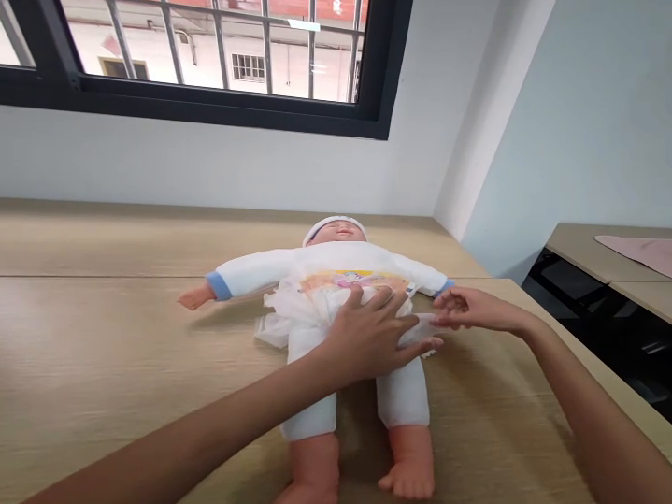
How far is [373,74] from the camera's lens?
638 mm

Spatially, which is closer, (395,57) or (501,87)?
(501,87)

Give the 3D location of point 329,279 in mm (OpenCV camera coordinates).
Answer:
(-6, 45, 387)

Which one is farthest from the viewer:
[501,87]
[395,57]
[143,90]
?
[143,90]

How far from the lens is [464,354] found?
1.320ft

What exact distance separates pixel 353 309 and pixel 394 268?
0.128 metres

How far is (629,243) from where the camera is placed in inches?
32.89

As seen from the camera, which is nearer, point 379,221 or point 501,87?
point 501,87

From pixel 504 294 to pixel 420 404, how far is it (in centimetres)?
35.1

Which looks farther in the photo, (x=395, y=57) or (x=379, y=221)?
(x=379, y=221)

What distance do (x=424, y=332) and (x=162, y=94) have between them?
94.6cm

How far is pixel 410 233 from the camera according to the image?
0.803 metres

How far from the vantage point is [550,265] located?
992 millimetres

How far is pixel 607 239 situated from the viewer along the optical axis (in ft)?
2.798

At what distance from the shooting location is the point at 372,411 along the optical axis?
33.9 centimetres

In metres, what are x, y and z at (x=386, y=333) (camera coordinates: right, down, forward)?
(0.054, 0.112, 0.320)

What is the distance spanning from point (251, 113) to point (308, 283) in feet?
2.394

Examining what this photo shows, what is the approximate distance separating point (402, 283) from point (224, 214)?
64.5cm

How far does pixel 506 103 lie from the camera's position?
527 millimetres

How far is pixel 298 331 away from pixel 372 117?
0.681 meters

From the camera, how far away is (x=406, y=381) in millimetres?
316

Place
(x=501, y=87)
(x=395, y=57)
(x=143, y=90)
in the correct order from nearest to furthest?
(x=501, y=87) → (x=395, y=57) → (x=143, y=90)

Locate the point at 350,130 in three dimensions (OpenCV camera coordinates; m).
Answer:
(0.040, -0.439, 0.773)
